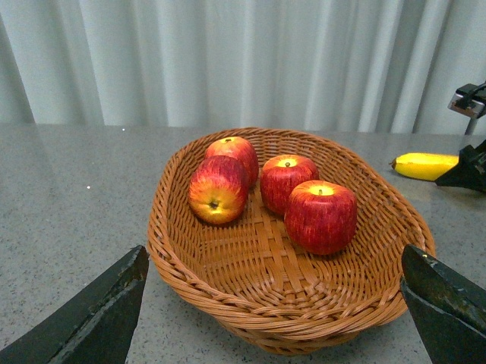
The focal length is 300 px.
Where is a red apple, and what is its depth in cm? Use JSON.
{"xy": [220, 182], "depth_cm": 31.0}
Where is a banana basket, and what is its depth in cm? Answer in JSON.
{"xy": [292, 301], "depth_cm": 25.4}
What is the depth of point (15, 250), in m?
0.319
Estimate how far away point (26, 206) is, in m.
0.390
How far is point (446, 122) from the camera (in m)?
0.669
